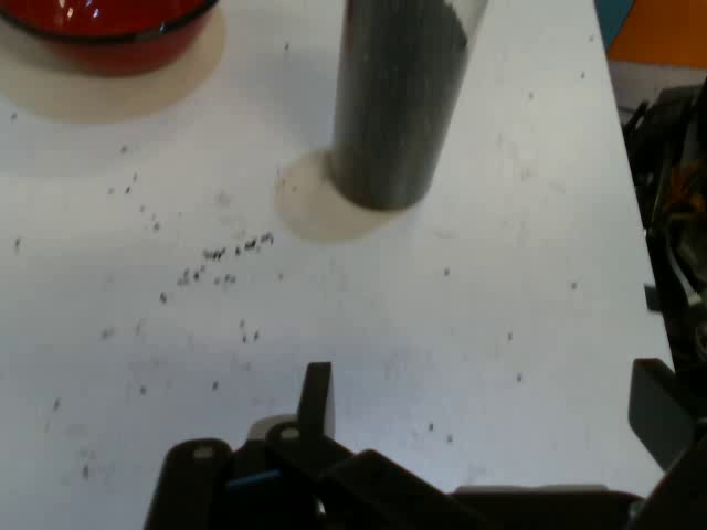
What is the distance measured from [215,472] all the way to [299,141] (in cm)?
32.7

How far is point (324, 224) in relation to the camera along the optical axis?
395 millimetres

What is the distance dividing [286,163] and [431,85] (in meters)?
0.127

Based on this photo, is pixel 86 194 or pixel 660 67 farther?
pixel 660 67

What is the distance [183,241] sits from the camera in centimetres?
38.2

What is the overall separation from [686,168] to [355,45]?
594mm

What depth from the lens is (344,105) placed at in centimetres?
35.0

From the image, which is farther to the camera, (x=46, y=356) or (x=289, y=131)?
(x=289, y=131)

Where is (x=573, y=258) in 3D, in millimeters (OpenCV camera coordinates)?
(130, -4, 395)

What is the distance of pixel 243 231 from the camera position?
38.8 centimetres

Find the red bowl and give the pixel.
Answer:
(104, 28)

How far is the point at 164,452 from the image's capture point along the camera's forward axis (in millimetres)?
323

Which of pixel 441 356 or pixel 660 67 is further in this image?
pixel 660 67

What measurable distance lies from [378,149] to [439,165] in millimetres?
78

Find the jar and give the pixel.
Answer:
(398, 99)

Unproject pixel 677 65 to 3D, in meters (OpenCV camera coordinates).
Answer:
(0.631, -0.389, 1.314)

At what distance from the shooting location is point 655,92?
1290 mm

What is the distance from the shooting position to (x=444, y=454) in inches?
13.13

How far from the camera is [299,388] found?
34.4 centimetres
